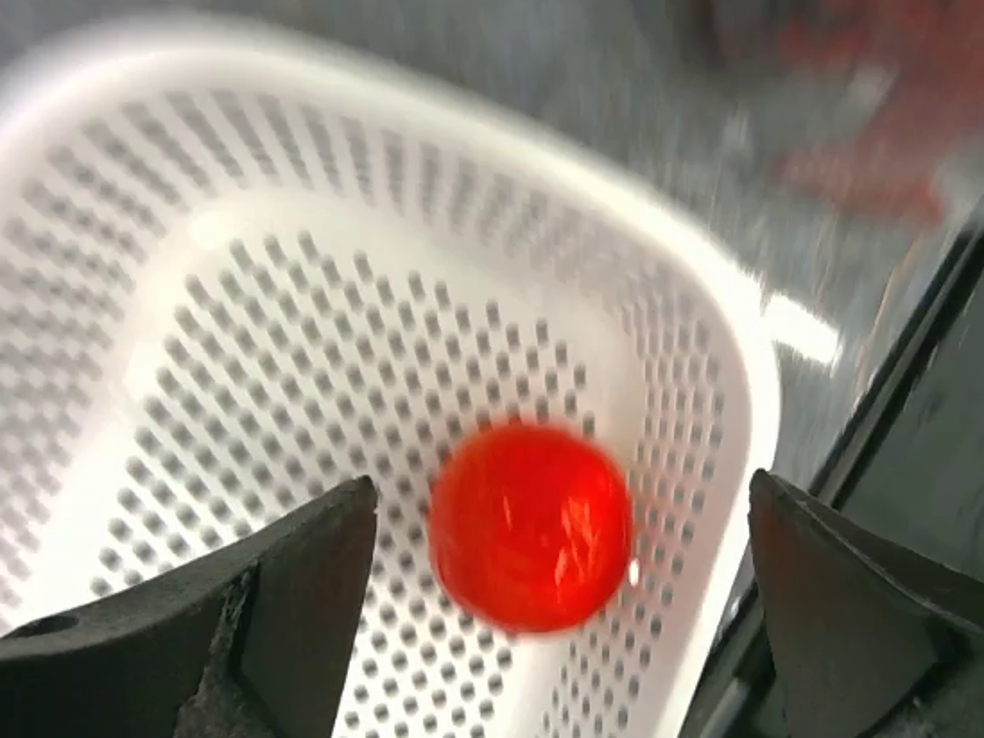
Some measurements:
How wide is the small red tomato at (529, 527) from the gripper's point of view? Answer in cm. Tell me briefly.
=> The real width of the small red tomato at (529, 527) is roughly 7.1 cm.
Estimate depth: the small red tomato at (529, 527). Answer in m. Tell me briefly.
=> The camera sees the small red tomato at (529, 527) at a depth of 0.230 m.
